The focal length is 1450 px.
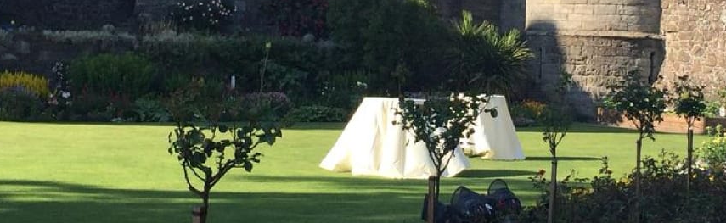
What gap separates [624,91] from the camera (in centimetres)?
1168

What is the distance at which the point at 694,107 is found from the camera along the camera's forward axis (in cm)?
1259

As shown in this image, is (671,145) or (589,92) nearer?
(671,145)

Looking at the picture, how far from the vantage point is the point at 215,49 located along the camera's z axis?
24.4m

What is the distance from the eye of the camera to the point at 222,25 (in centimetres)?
2746

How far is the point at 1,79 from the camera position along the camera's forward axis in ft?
72.1

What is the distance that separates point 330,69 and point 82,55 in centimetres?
424

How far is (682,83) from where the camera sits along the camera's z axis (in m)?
24.5

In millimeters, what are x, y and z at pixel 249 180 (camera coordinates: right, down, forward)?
(-976, 592, 12600)

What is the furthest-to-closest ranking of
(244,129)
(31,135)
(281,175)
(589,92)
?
(589,92) > (31,135) > (281,175) > (244,129)

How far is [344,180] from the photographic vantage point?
42.8 feet

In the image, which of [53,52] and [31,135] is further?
[53,52]

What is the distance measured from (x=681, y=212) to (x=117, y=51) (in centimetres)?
1584

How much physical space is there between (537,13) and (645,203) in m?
16.1

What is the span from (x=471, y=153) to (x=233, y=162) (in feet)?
32.7

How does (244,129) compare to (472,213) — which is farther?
(472,213)

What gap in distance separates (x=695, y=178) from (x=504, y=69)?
1355 centimetres

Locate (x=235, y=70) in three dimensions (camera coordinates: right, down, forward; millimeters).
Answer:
(-2140, -690, 24639)

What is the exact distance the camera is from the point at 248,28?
27.8m

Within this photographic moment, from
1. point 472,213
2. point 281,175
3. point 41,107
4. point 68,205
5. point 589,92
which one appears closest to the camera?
point 472,213

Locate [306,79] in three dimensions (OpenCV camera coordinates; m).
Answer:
(-0.97, -0.56, 25.05)

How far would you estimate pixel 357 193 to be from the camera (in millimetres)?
11870

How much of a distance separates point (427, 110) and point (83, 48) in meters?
16.8
